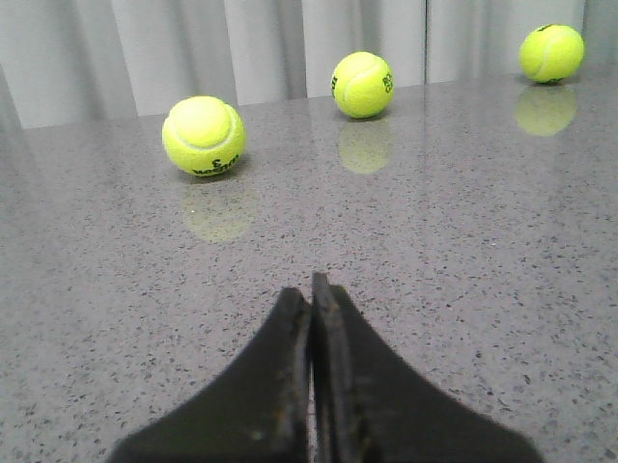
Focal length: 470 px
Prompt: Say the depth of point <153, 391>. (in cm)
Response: 20.1 cm.

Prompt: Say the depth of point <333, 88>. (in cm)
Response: 52.1 cm.

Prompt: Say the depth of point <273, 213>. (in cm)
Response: 33.8 cm.

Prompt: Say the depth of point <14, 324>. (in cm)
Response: 25.7 cm.

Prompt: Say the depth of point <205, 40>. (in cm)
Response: 61.5 cm.

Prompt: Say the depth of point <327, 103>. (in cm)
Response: 59.6 cm.

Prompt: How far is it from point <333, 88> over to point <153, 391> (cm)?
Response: 39.3 cm.

